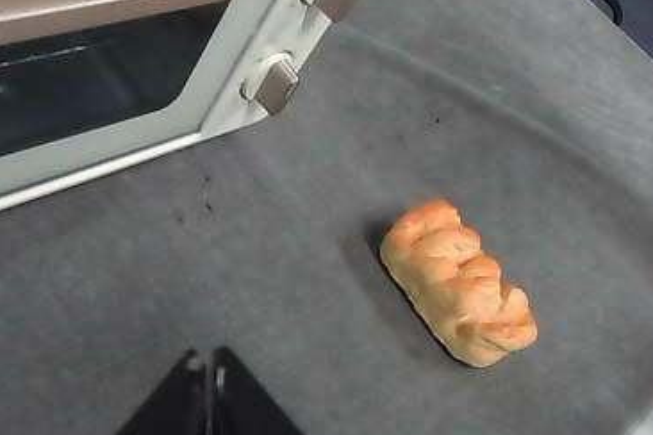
Hey, how wide's the bread? I need it in centimeters. Tell me briefly. -> About 6.0 cm across.
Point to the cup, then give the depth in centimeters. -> I'd need a view that shows the cup, and this one doesn't.
